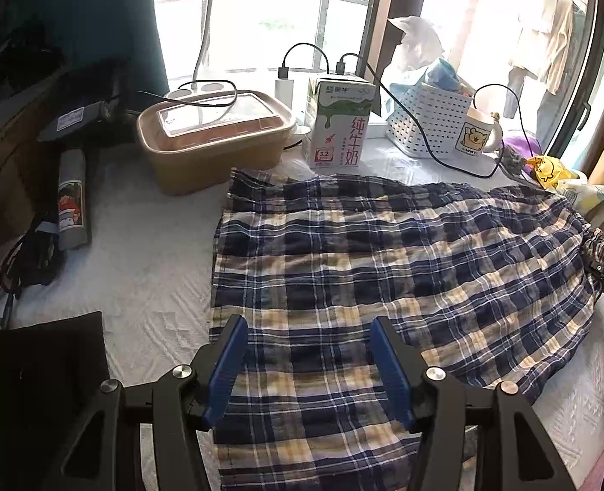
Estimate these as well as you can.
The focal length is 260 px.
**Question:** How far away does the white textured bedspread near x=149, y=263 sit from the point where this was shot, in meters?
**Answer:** It's 0.187 meters away.

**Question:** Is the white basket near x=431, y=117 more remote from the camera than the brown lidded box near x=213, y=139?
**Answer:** yes

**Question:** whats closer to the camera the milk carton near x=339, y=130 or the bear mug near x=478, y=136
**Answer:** Closer: the milk carton

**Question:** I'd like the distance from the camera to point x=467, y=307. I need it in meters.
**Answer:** The depth is 0.168 meters.

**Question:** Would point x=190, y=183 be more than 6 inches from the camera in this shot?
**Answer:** yes

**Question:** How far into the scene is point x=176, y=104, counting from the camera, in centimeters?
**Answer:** Close to 23.9 centimeters.

